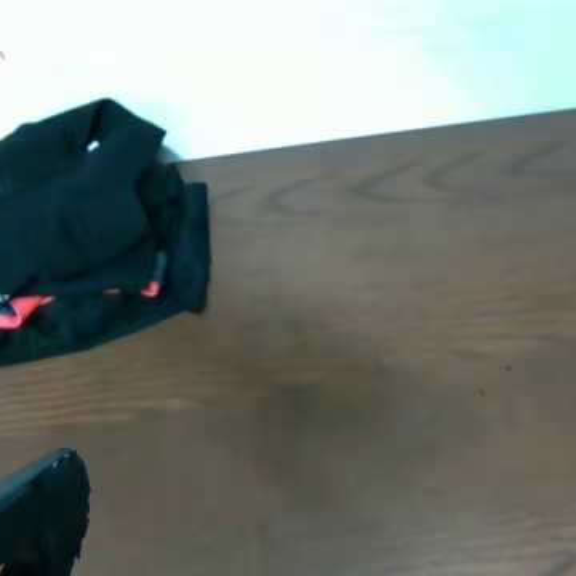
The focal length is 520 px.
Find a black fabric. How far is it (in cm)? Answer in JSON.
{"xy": [61, 221], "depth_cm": 43.8}
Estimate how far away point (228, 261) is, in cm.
58.1
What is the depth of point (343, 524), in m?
0.418
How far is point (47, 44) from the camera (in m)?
0.538
